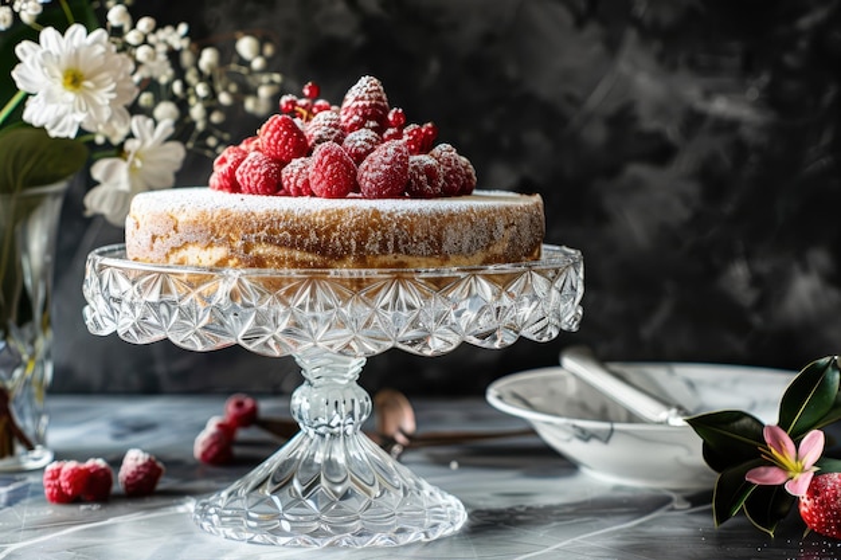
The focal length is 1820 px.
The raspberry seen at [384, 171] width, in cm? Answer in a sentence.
To fit around the raspberry seen at [384, 171], the fingers should spread 2.4 centimeters.
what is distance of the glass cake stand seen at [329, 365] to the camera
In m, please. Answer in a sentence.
The range from the camera to the glass cake stand seen at [329, 365] is 1.028 meters.
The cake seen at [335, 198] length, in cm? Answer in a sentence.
Tip to tip, the cake seen at [335, 198] measures about 21.5 centimeters.
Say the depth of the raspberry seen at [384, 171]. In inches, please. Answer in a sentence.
The distance between the lens and the raspberry seen at [384, 171] is 37.4 inches.
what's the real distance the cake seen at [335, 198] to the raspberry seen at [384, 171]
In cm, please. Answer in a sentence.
The vector from the cake seen at [335, 198] to the raspberry seen at [384, 171] has a length of 3.0 centimeters.
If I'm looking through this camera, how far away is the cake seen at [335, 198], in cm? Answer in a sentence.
The cake seen at [335, 198] is at a depth of 95.3 centimeters.
